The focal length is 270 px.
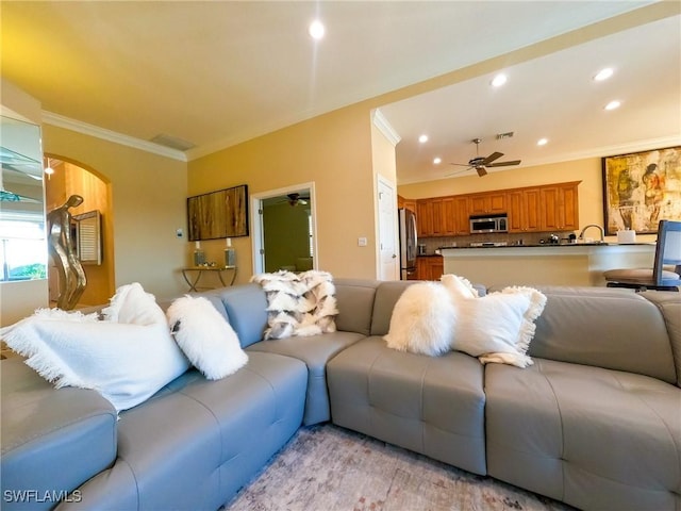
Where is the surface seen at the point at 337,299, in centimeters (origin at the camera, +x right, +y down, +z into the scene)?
(-2, 36, 222)

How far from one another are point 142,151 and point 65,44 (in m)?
2.33

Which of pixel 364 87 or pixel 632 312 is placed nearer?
pixel 632 312

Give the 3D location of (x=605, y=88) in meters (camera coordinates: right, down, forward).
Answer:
(3.09, -1.94, 3.18)

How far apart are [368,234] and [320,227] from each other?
0.75m

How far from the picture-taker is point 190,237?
5305 mm

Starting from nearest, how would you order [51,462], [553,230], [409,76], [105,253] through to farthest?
[51,462] → [409,76] → [105,253] → [553,230]

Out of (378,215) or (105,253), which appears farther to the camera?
(105,253)

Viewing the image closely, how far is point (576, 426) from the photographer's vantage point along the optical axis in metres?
1.01

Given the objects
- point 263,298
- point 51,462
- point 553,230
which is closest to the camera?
point 51,462

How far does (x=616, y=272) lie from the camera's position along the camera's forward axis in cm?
303

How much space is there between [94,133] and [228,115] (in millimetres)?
2146

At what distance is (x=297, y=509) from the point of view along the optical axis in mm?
1124

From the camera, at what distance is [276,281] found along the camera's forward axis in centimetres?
217

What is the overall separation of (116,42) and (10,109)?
1.14 meters

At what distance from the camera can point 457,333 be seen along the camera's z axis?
157 cm

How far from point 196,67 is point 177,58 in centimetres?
19

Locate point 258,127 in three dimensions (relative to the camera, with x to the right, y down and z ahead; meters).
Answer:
(-1.30, -2.01, 4.30)

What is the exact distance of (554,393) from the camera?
1124 mm

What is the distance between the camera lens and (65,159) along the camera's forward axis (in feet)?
13.0

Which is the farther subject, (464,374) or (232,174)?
(232,174)

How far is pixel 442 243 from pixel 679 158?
4.17 meters

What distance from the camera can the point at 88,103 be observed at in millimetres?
3525
